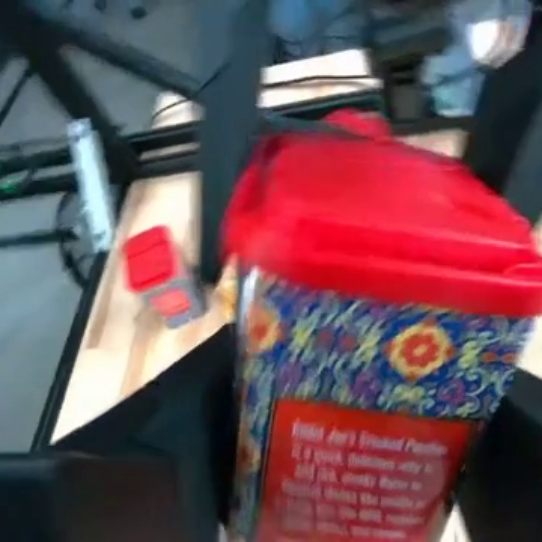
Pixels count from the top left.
- Can you tell how far the red lid @ <148, 249> is from the camera, in cm? Leave out the unit.
= 45.2
- Planning a pinch grasp: is the red lid @ <148, 249> narrower than the 2cm finger gap?
= No
